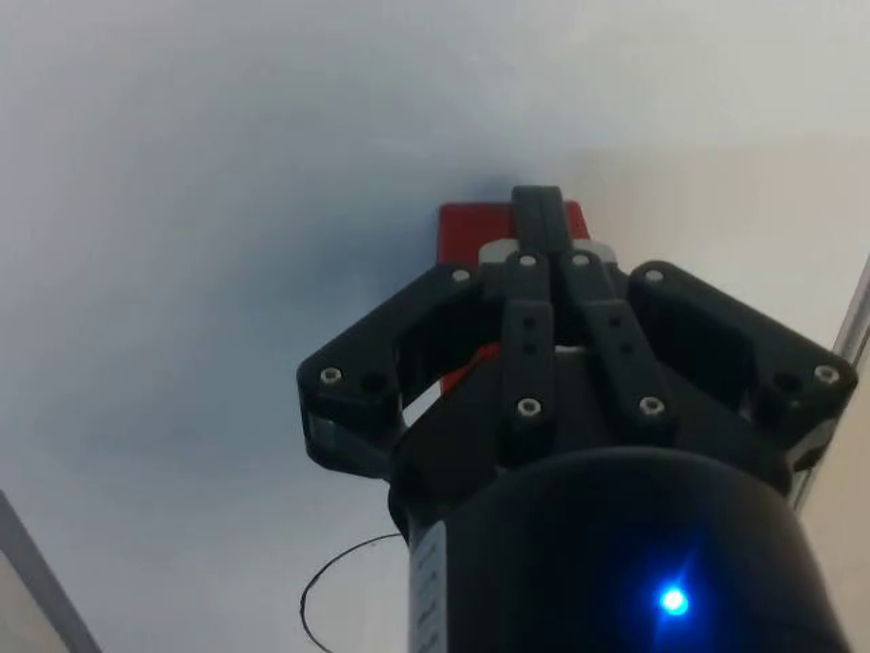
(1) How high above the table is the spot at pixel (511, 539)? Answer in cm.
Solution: 17.5
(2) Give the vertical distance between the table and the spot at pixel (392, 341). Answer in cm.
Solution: 11.6
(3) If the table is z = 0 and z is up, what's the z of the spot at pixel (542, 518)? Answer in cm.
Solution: 17.3
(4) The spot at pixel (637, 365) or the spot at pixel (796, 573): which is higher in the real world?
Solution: spot at pixel (796, 573)
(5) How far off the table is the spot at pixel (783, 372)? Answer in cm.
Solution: 13.5
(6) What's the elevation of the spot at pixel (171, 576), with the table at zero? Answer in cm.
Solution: 0.0
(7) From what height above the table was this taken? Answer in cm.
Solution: 23.7
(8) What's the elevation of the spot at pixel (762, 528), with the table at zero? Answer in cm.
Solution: 17.6
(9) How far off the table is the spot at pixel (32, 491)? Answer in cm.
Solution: 0.0
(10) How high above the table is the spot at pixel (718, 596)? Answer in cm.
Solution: 18.7
